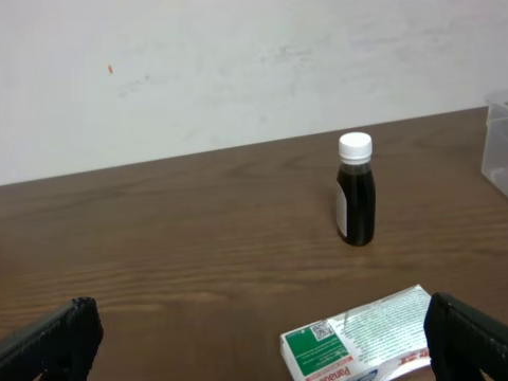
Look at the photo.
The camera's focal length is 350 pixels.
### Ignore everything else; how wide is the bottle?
approx. 3.5 cm

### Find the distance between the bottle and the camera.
approx. 32.9 cm

